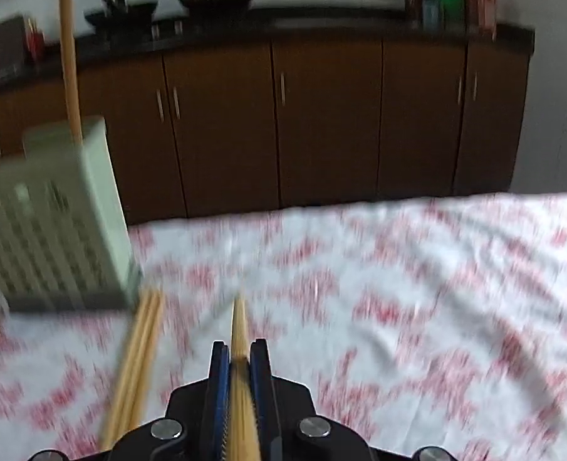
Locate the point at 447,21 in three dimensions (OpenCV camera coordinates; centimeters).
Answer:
(80.8, -99.9, 154.2)

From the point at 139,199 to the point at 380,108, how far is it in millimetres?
1004

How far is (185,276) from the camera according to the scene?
1.079 ft

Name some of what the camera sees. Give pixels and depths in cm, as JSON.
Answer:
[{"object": "green perforated holder", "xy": [53, 225], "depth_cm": 24.0}]

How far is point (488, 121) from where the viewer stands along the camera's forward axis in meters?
1.488

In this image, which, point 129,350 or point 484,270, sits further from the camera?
point 484,270

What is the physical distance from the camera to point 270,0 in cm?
162.2

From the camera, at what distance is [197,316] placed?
287 millimetres

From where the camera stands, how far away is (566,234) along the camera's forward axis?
385 mm

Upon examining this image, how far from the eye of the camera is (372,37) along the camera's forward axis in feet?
4.146

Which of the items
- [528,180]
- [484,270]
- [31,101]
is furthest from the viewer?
[528,180]

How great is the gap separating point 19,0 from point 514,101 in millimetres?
2404

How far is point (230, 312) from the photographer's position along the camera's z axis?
0.958ft

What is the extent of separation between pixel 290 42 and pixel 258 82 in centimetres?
18.4

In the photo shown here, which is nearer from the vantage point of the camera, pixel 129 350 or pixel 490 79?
pixel 129 350

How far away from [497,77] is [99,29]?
1.653 metres

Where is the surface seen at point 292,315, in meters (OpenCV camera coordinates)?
(0.008, 0.064, 0.290)

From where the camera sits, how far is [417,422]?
0.204 meters
